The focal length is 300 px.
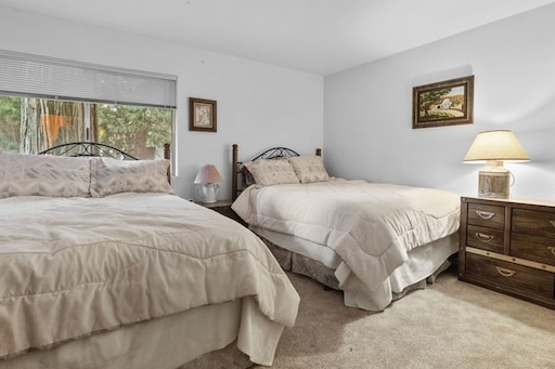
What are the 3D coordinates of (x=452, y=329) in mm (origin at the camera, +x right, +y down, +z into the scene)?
(1057, 871, 1857)

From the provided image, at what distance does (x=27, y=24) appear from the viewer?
97.8 inches

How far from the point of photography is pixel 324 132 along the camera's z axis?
4.57m

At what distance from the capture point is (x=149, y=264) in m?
1.17

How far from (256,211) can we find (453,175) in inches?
81.9

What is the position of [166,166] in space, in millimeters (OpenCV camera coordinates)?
(-1046, -180, 2778)

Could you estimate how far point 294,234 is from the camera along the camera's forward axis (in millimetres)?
2534

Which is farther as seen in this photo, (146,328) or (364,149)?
(364,149)

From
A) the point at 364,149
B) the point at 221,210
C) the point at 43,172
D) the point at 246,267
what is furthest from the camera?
the point at 364,149

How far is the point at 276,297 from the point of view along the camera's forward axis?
1.46m

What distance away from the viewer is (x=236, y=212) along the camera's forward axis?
10.5ft

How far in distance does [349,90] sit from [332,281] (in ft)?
9.25

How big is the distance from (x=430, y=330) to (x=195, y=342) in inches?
55.0

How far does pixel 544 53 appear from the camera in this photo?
246 centimetres

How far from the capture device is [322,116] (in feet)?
15.0

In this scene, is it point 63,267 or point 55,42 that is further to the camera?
point 55,42

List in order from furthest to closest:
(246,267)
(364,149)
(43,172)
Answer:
(364,149) > (43,172) > (246,267)

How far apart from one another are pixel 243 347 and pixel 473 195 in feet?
8.50

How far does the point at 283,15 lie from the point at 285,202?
5.51ft

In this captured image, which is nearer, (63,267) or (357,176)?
(63,267)

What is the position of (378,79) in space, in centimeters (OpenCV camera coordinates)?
(130, -136, 375)

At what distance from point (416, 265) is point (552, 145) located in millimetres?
1553

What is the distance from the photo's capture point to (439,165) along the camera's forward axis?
3217 mm
